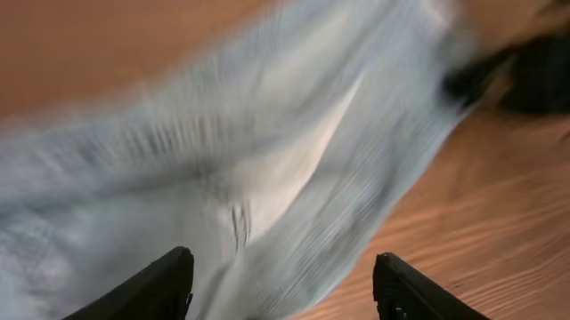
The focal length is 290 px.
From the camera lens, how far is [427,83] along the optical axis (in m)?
0.29

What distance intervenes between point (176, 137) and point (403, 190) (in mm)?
203

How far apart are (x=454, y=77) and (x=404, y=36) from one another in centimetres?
6.8

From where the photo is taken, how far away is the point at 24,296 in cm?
19.0

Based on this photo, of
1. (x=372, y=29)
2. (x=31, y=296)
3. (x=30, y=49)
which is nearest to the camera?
(x=31, y=296)

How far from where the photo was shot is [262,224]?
23.2cm

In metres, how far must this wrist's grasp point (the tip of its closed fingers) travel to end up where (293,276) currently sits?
0.15

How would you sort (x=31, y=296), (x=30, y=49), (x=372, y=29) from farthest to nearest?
(x=372, y=29)
(x=30, y=49)
(x=31, y=296)

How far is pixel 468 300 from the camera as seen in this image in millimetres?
265

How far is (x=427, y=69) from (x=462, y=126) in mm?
69

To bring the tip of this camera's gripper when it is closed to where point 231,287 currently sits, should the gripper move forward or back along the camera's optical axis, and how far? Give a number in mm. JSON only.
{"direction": "forward", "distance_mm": 124}

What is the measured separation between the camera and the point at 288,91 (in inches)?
10.03

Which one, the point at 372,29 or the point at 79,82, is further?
the point at 372,29

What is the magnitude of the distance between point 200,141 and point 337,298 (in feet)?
0.56

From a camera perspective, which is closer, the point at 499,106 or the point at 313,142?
the point at 313,142

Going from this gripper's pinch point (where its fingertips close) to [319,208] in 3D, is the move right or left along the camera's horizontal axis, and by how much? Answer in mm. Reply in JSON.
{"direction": "right", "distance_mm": 29}

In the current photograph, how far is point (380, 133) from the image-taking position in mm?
270

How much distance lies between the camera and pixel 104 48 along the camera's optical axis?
0.23m

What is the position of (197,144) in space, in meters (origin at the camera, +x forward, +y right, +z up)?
(0.230, -0.071, 0.013)

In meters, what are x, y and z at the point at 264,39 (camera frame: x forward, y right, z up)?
(0.257, -0.020, 0.108)

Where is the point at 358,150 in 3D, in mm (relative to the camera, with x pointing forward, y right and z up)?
(262, 65, 9)

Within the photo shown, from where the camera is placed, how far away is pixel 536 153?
0.31m

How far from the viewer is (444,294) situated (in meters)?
0.07

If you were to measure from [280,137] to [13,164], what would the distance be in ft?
0.63

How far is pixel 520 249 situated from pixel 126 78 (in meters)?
0.40

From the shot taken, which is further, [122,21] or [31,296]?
[122,21]

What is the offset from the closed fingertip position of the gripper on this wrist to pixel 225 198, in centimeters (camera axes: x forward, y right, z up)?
(13.4, -4.7, 0.4)
